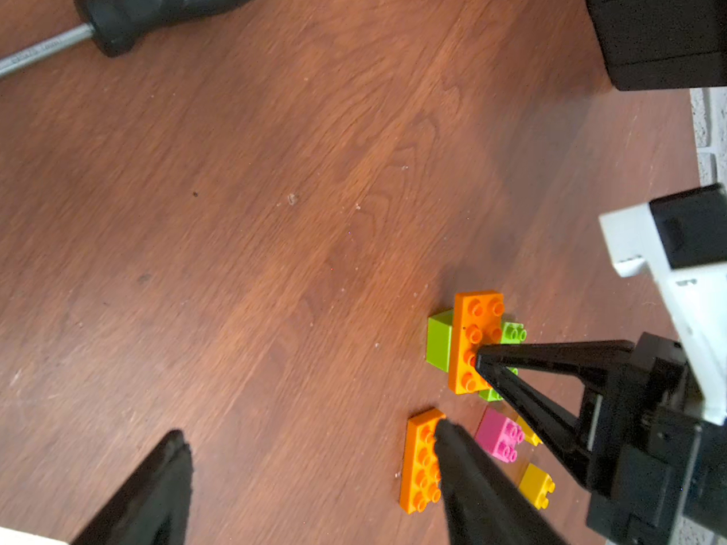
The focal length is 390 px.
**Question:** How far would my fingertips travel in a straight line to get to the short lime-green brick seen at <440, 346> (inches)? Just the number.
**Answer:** 7.7

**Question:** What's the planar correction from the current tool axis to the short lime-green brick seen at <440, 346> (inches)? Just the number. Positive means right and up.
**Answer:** (3.3, -4.3)

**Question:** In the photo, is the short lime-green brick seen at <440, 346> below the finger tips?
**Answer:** no

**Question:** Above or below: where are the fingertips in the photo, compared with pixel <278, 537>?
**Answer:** above

